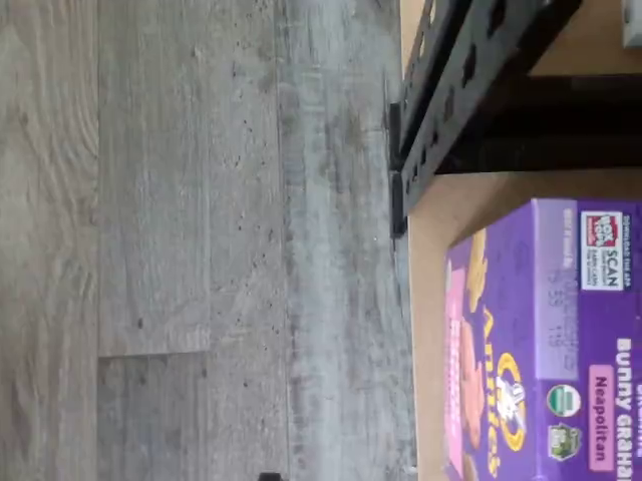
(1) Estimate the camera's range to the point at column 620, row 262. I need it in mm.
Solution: ~192 millimeters
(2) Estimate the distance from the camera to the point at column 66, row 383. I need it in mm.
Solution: ~458 millimeters
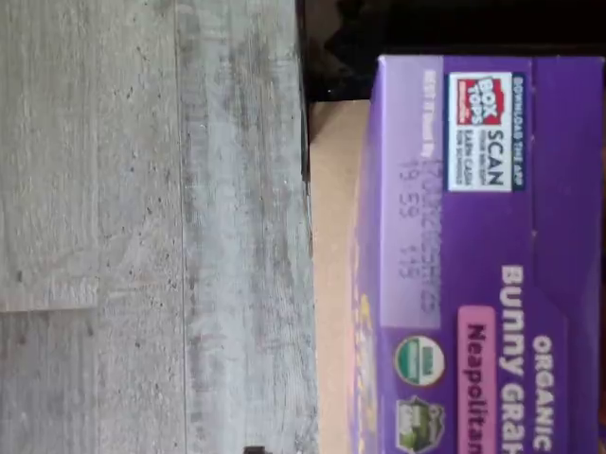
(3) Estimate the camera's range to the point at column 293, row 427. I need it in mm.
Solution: ~381 millimeters
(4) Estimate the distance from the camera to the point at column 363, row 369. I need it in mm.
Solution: ~155 millimeters
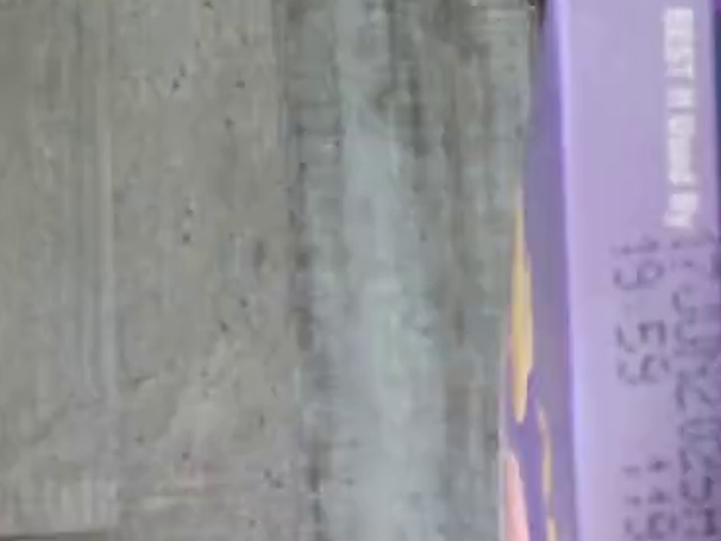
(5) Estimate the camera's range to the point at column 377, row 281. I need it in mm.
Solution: ~390 millimeters
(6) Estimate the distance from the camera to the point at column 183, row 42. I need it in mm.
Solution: ~406 millimeters
